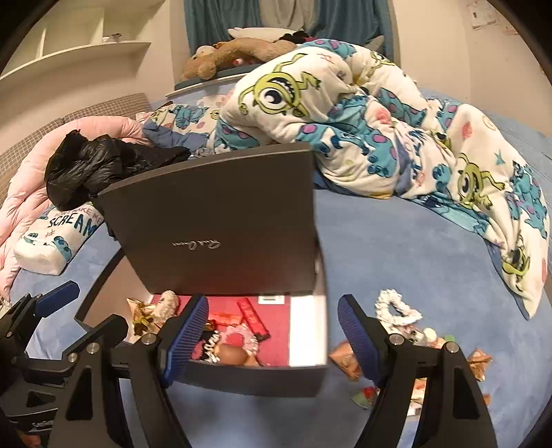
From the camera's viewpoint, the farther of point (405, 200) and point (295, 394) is point (405, 200).
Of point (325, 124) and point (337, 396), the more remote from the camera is point (325, 124).
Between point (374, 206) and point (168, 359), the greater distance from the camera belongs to point (374, 206).
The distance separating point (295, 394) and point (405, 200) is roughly 59 cm.
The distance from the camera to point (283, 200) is 23 cm.
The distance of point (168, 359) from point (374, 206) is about 58 cm.
